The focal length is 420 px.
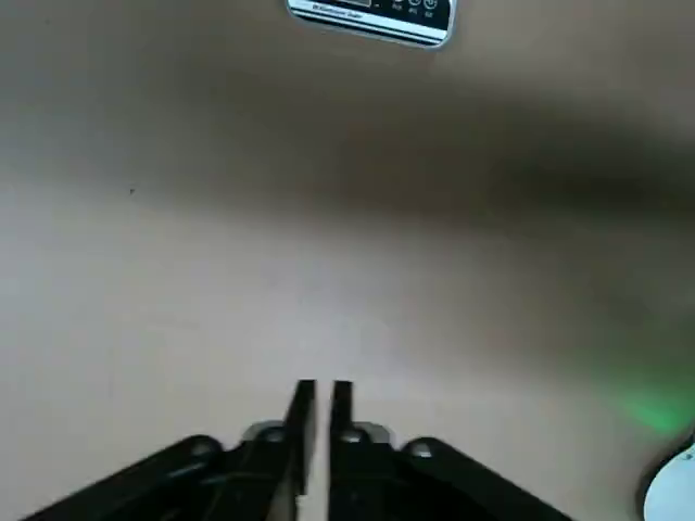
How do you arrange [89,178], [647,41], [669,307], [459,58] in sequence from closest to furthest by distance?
1. [89,178]
2. [459,58]
3. [647,41]
4. [669,307]

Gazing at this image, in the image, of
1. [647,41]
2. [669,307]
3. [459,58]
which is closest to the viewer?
[459,58]

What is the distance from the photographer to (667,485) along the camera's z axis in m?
0.522

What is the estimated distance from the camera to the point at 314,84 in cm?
37.8

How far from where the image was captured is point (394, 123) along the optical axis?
0.398 meters

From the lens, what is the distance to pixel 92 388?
390 mm

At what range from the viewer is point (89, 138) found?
35.2 centimetres

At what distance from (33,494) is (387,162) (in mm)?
461

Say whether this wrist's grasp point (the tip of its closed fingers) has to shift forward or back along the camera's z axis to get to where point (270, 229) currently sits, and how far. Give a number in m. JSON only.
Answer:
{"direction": "forward", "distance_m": 0.238}

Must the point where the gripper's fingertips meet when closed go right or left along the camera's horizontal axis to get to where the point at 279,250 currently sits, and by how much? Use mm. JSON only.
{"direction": "left", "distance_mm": 58}

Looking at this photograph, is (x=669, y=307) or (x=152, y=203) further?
(x=669, y=307)

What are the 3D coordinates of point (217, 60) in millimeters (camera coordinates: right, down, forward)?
(-113, -178, 360)

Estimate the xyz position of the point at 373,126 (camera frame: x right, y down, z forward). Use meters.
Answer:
(0.022, -0.131, 0.394)

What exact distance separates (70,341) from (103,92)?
8.68 inches

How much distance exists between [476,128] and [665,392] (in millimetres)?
411

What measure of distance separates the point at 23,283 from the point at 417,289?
0.360 m

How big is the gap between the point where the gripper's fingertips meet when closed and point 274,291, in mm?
259

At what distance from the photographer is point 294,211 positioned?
0.395 m

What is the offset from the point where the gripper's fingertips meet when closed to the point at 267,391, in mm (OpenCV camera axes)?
(-74, 75, 266)

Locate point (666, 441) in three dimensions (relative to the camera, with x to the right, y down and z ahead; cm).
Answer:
(40.5, 22.4, 53.4)

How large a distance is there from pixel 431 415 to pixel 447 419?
0.021 meters

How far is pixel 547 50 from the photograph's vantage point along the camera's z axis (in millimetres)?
412

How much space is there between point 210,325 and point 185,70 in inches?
8.96

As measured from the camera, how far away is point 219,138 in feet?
1.218

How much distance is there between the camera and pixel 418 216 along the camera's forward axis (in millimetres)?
419

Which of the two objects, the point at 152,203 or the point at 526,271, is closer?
the point at 152,203

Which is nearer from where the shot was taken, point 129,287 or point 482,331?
point 129,287
